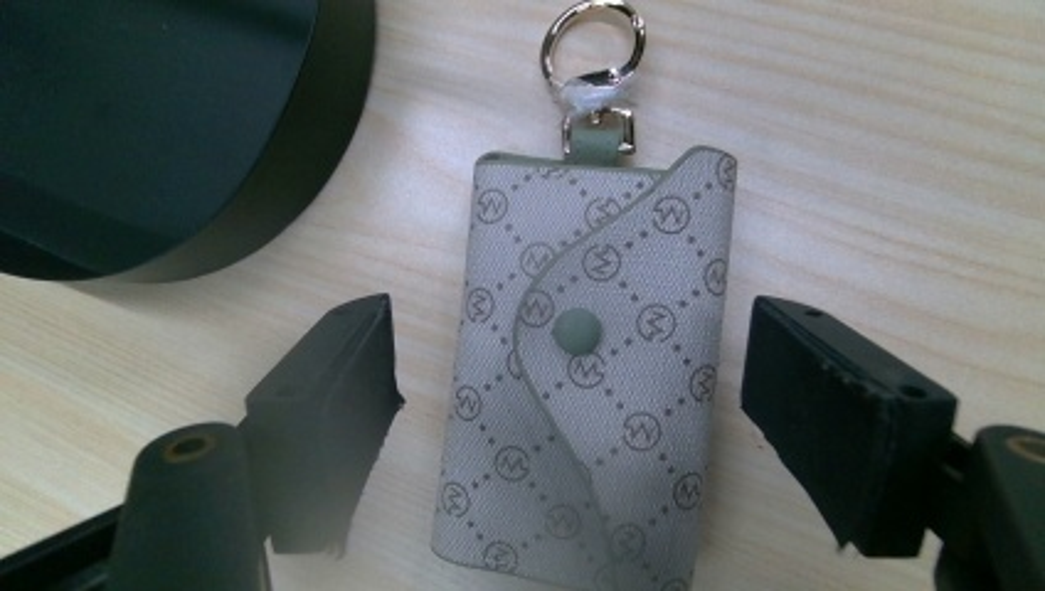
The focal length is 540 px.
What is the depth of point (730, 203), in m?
0.123
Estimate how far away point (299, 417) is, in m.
0.067
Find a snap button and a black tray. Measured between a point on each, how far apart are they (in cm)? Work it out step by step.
Snap button: at (573, 328), depth ≈ 11.8 cm
Black tray: at (158, 136), depth ≈ 16.6 cm
Difference in the image plane ≈ 13.7 cm
Depth difference = 16.6 - 11.8 = 4.8 cm
Total distance = sqrt(difference in the image plane^2 + depth difference^2) = sqrt(13.7^2 + 4.8^2) = 14.5 cm
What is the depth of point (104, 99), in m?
0.169
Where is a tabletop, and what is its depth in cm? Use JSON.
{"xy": [888, 148], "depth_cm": 13.5}
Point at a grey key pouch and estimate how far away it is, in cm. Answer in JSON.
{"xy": [587, 370], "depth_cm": 12.0}
